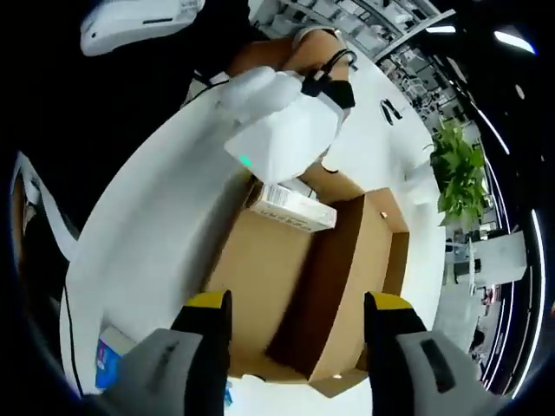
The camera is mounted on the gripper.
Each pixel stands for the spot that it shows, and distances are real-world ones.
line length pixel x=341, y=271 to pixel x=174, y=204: 250 millimetres
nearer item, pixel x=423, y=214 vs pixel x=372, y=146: pixel x=372, y=146
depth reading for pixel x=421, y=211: 613 millimetres
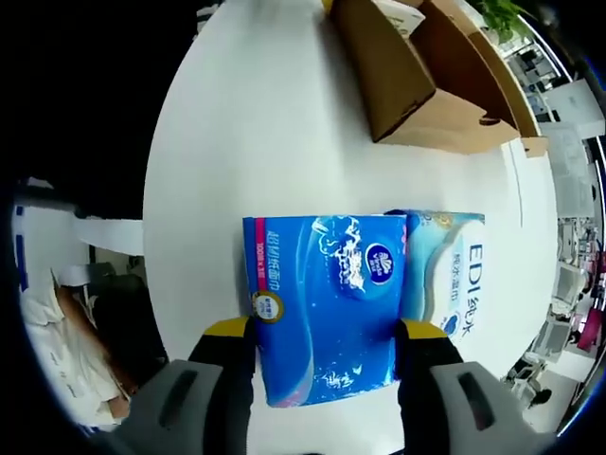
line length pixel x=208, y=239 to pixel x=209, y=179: 49 millimetres
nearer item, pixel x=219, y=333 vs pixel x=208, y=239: pixel x=219, y=333
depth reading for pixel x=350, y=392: 102 millimetres
